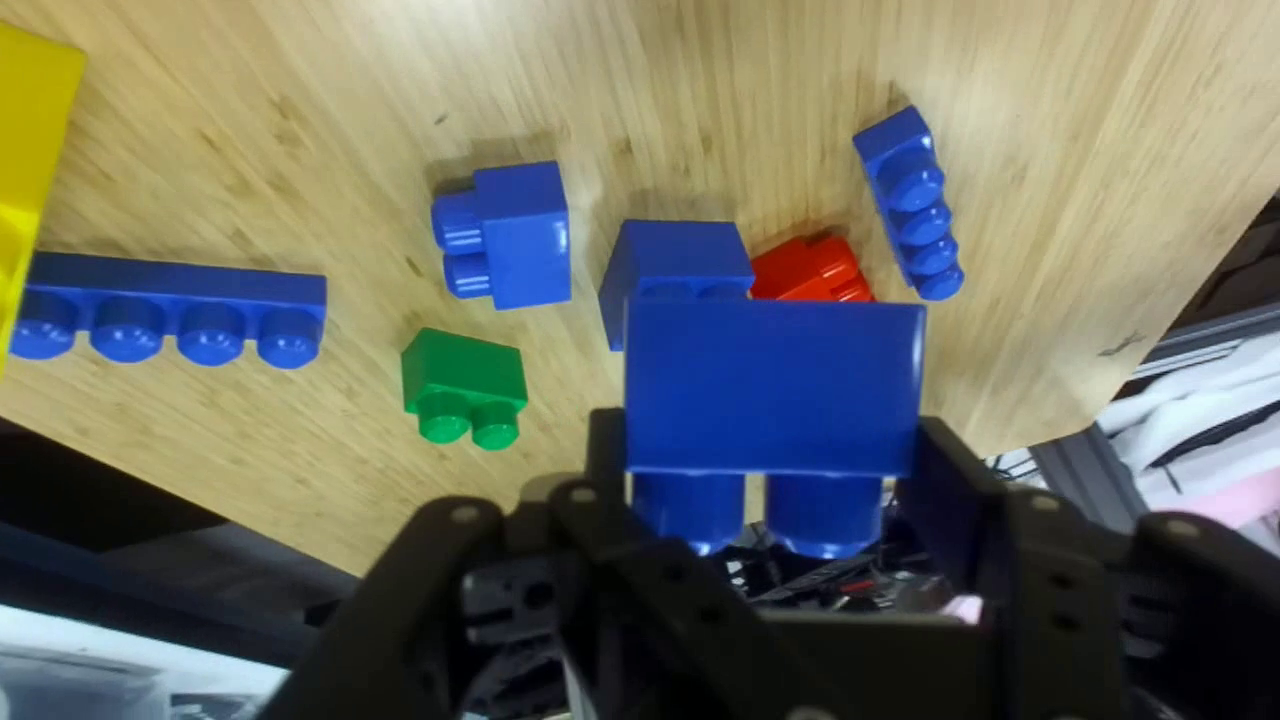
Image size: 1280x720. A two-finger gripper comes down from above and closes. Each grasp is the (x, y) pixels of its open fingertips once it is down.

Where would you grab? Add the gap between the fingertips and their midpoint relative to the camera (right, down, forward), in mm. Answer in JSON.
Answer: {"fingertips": [[859, 229], [952, 187]], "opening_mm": 51, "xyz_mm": [143, -83, 393]}

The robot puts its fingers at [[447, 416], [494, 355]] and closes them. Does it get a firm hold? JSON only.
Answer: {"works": true}

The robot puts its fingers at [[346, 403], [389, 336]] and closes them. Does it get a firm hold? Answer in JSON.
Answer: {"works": false, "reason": "misses"}

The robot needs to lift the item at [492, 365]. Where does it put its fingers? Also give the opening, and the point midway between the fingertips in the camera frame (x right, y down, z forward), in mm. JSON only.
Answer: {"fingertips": [[388, 384], [537, 391]], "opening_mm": 83, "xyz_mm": [-97, 14, 413]}

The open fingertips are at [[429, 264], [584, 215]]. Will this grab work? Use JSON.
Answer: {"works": true}

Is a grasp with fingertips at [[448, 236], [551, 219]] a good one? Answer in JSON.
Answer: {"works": false, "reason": "too_narrow"}

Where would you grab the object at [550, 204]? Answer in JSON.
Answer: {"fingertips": [[415, 239], [582, 217]]}

